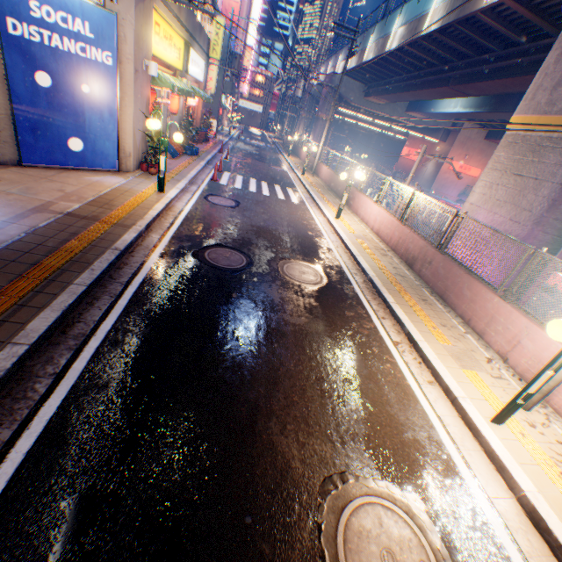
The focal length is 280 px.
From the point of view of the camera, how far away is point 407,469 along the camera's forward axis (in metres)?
3.58

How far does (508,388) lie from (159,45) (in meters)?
15.8

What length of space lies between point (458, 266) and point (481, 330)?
1955 mm

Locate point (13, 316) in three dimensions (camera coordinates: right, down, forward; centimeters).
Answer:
(-354, 47, 372)

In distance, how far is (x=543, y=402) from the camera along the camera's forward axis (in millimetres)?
5113

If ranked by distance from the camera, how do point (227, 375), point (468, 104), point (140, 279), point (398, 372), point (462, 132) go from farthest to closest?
point (462, 132) > point (468, 104) > point (140, 279) > point (398, 372) > point (227, 375)

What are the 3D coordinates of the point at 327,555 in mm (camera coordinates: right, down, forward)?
(432, 2569, 2631)

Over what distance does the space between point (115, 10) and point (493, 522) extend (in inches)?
541

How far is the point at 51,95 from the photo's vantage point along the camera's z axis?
25.7 feet

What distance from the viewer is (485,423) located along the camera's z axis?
4324 millimetres

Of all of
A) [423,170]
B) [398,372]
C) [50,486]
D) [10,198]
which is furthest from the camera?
[423,170]

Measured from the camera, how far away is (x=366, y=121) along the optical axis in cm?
4756

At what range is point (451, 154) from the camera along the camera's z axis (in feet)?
119

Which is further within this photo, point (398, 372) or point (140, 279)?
point (140, 279)

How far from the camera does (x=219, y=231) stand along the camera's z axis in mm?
8602

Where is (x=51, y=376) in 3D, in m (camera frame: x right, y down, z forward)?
(-2.76, 1.15, 3.38)

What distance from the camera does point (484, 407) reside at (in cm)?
465

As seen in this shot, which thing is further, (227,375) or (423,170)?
(423,170)

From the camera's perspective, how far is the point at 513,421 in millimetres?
4523

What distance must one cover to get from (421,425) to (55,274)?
6299mm

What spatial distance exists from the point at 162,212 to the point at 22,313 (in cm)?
522

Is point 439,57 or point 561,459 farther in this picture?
point 439,57

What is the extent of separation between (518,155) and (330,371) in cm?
883
